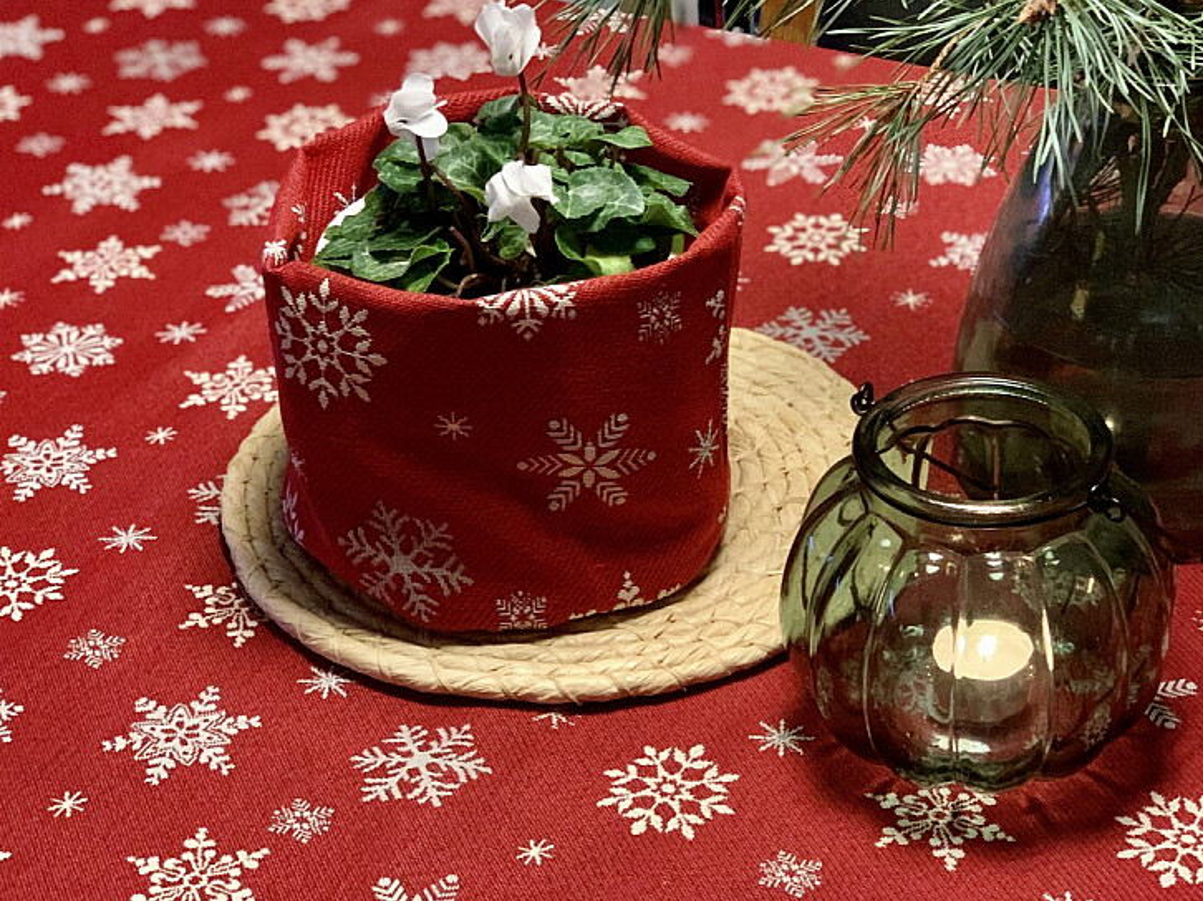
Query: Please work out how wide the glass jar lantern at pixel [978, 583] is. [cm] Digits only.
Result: 13.2
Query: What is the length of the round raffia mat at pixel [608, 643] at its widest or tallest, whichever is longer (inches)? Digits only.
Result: 9.0
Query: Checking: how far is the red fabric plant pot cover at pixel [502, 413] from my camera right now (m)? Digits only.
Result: 0.942
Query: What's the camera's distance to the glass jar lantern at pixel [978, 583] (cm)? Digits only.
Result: 90.1
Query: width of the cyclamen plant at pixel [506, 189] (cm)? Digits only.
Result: 12.9
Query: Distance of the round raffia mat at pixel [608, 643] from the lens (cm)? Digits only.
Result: 99.6
